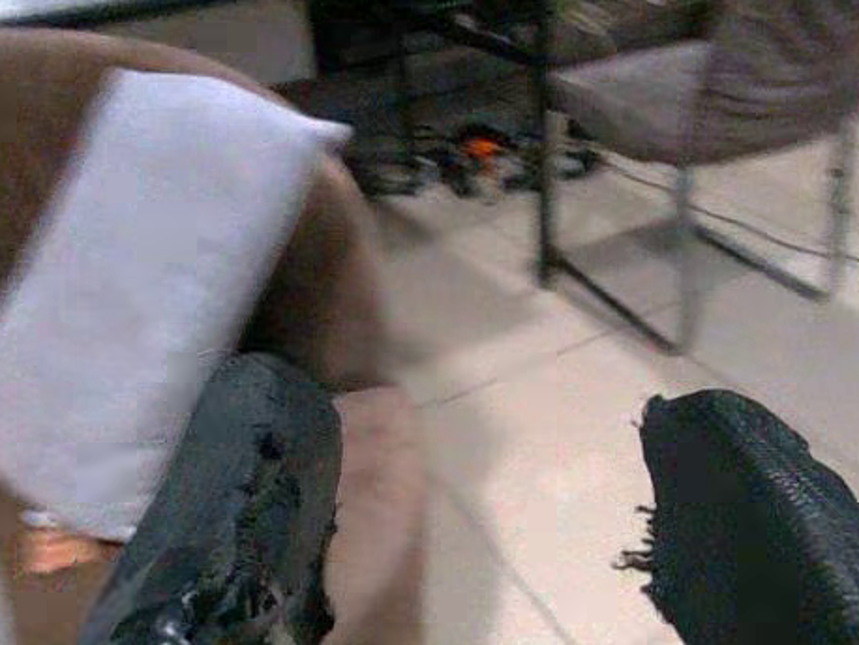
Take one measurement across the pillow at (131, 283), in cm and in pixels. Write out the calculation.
Real size ~ 38.4 cm
Endpoints: (19, 493), (236, 88)
Size in the image = sqrt((236 - 19)**2 + (493 - 88)**2) = 459 px
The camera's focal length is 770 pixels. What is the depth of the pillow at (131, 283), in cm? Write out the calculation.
Depth = focal length * real size / size in the image = 770 * 38.4 / 459 = 64.4 cm
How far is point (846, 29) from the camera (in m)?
1.061
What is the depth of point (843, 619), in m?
0.060
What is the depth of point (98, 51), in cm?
84.4
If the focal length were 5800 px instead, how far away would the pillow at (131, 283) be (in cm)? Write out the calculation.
Depth = focal length * real size / size in the image = 5800 * 38.4 / 459 = 485.2 cm
